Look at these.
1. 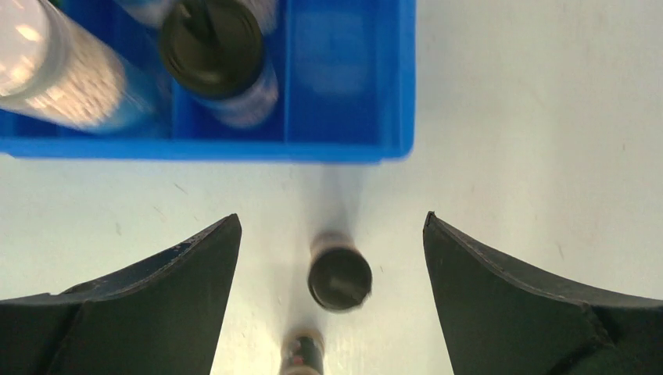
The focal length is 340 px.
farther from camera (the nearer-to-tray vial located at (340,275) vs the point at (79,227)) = The point at (79,227)
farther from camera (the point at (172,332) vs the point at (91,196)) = The point at (91,196)
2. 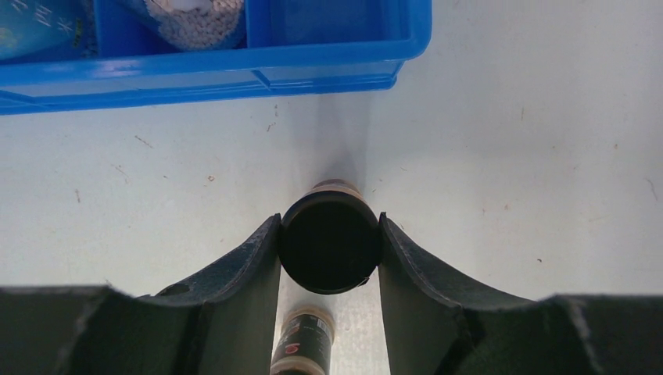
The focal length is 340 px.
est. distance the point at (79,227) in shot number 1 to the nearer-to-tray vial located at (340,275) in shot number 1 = 25.4 cm
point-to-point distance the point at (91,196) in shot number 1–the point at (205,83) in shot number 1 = 18.9 cm
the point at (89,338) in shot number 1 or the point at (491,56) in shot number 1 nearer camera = The point at (89,338) in shot number 1
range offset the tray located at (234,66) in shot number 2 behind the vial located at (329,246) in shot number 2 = 3.0 cm
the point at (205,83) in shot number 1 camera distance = 20.4 cm
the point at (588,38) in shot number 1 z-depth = 33.3 cm
